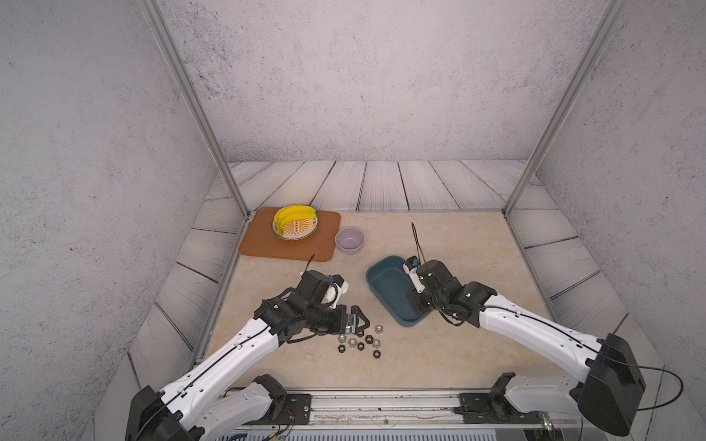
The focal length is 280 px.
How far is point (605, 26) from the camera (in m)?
0.736
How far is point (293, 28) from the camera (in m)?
0.757
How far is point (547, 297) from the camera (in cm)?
101.1
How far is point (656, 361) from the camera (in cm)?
64.4
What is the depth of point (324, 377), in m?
0.806
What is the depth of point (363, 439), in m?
0.708
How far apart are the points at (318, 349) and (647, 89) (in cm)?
108.6
